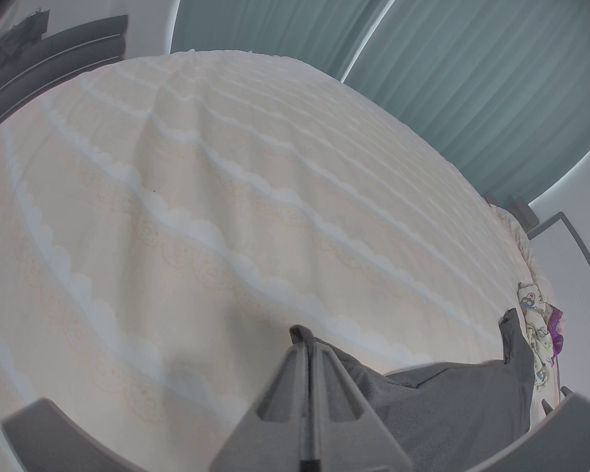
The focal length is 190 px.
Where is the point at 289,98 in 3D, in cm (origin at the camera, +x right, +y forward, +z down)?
(-1.5, 34.1, -27.7)

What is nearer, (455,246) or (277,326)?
(277,326)

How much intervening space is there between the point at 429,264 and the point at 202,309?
0.799ft

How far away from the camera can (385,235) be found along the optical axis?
0.20 meters

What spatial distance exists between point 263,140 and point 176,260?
0.17 m

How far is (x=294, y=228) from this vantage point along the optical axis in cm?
15.1

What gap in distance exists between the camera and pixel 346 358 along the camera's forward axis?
0.10 m

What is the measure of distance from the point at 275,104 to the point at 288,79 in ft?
0.88

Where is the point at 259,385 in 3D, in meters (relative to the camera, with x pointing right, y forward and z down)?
(-0.020, 0.083, 0.078)

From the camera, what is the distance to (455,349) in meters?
0.14

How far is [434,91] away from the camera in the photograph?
0.86m

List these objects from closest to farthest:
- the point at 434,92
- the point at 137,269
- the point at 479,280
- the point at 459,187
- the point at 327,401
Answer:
the point at 327,401 < the point at 137,269 < the point at 479,280 < the point at 459,187 < the point at 434,92

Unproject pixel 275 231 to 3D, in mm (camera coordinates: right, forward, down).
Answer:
(-15, 144, -4)

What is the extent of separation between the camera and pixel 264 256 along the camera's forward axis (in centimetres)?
13.0

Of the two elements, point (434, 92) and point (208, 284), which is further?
point (434, 92)

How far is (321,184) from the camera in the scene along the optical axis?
0.666ft

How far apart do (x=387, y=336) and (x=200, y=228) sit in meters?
0.16

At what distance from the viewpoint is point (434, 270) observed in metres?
0.20

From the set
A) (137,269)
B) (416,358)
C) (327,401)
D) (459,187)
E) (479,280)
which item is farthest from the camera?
(459,187)

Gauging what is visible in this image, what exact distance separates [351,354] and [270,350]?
0.06 metres

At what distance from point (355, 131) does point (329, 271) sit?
1.151ft

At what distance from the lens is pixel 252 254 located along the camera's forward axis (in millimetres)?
127

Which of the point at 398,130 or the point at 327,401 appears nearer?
the point at 327,401
